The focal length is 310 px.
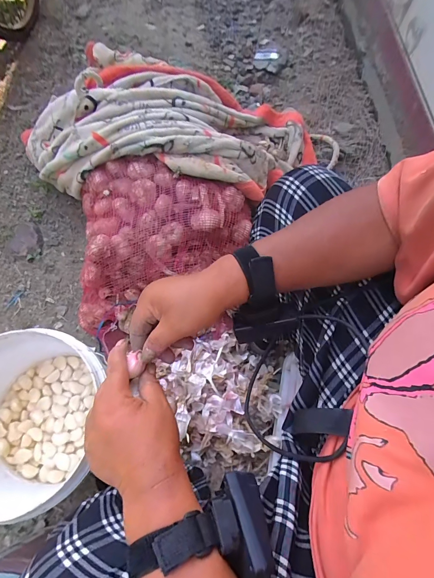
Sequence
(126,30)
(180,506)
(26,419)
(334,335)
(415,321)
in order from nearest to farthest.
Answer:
(415,321) < (180,506) < (334,335) < (26,419) < (126,30)

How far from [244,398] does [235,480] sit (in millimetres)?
416

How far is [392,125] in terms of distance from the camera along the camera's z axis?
84.3 centimetres

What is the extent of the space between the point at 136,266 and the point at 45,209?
378 mm

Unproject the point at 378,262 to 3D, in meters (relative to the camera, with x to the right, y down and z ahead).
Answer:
(0.166, -0.027, 0.317)

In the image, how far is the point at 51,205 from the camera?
850 mm

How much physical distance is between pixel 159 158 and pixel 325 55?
77.5 centimetres

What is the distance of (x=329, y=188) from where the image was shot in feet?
1.205

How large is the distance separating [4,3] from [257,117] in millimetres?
975

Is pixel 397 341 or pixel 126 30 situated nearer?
pixel 397 341

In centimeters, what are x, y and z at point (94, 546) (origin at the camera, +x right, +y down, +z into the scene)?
(-10.0, 20.9, 25.2)

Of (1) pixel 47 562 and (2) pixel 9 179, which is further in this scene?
(2) pixel 9 179

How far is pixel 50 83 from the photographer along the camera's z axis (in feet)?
3.274

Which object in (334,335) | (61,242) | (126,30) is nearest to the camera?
(334,335)

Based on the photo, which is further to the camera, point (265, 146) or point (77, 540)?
point (265, 146)

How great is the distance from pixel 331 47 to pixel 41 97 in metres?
0.949

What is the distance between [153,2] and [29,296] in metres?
1.074

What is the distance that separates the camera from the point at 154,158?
2.184ft

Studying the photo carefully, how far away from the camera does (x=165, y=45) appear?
102.1 centimetres

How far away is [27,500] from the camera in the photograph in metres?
0.494

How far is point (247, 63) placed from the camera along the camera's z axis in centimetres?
102.8

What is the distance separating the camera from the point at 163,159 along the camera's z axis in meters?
0.655

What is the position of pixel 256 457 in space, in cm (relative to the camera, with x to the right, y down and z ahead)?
(8.5, 36.2, 66.5)
